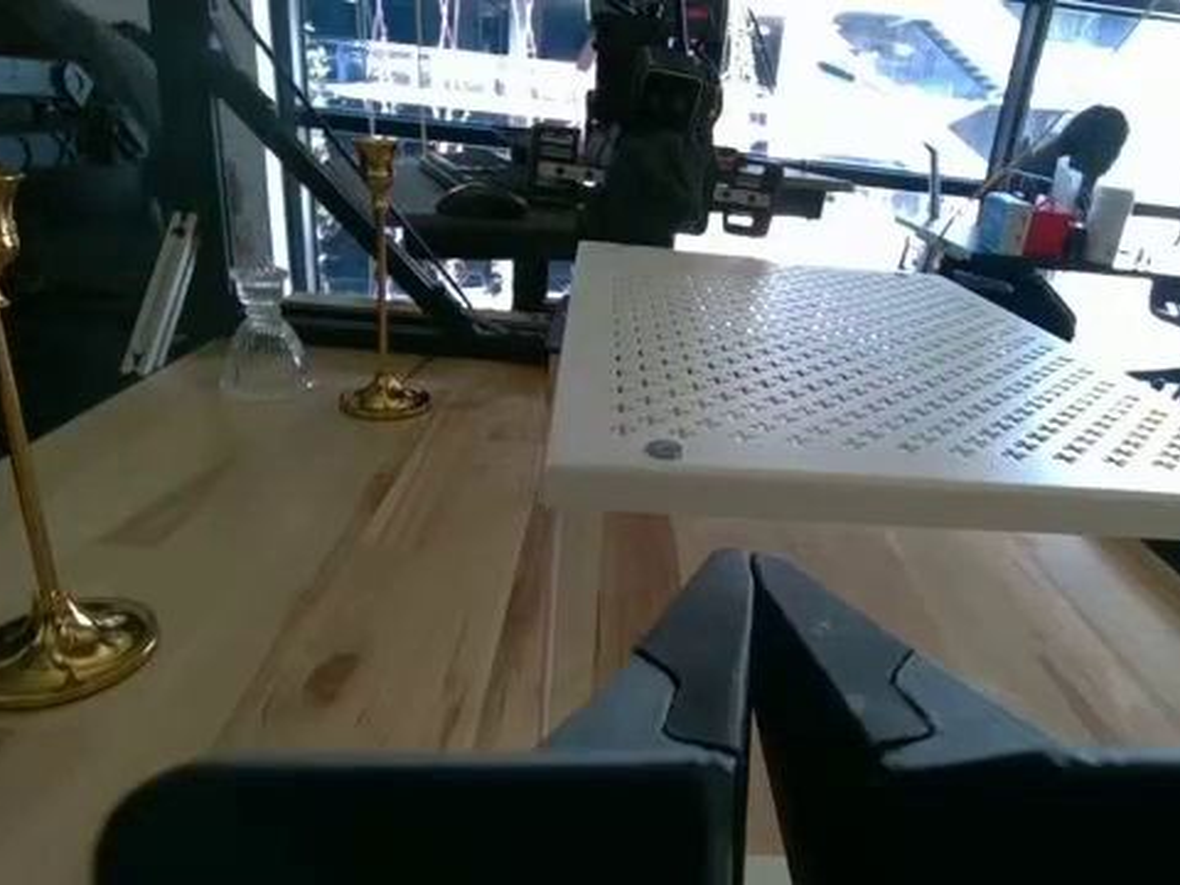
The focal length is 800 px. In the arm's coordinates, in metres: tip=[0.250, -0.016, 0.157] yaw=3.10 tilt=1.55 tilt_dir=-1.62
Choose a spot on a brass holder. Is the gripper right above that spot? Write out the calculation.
Brass holder: pixel (65, 650)
Where the gripper would land: below the picture
Gap right in the picture ~ -0.242 m
Gap up in the picture ~ 0.168 m
Picture right, in the arm's axes = (cos(yaw), sin(yaw)) = (cos(3.10), sin(3.10)) = (-0.999, 0.042)
Picture up, in the arm's axes = (-sin(yaw), cos(yaw)) = (-0.042, -0.999)
Move = gap right * picture right + gap up * picture up = -0.242 * (-0.999, 0.042) + 0.168 * (-0.042, -0.999) = (0.235, -0.178) m
Goal = tip + move = (0.250, -0.016) + (0.235, -0.178) = (0.485, -0.194) m
Length of the move = sqrt(0.235**2 + (-0.178)**2) = 0.295 m
Lined up (within 0.02 m)? 0.295 >= 0.02, so no
